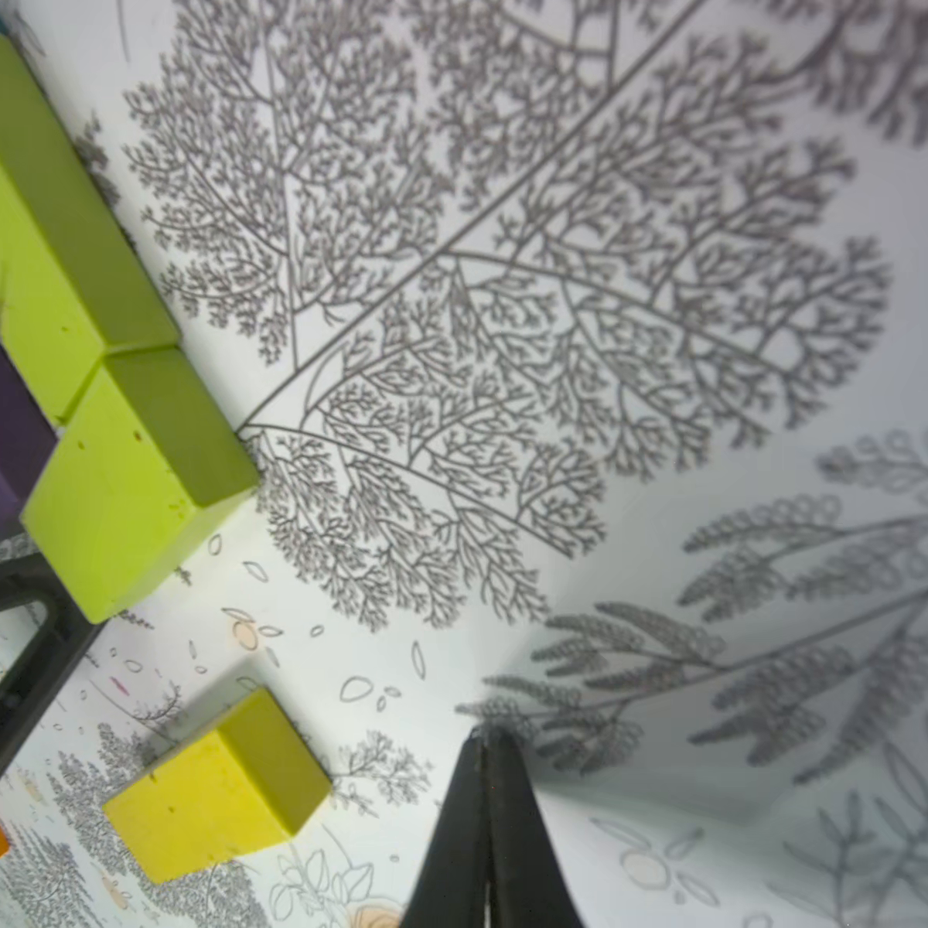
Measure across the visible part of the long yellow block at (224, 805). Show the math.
Physical size ≈ 3.0 cm
Opposite edges: (180, 747), (259, 850)
Size in the image = √((259 - 180)² + (850 - 747)²) = 130 px
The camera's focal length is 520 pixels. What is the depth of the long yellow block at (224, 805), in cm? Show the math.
Depth = focal length · physical size / size in the image = 520 · 3.0 / 130 = 12.0 cm
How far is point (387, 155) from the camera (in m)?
0.072
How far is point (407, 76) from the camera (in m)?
0.067
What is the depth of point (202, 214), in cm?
8.9
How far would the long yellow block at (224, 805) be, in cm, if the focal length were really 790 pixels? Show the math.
Depth = focal length · physical size / size in the image = 790 · 3.0 / 130 = 18.2 cm
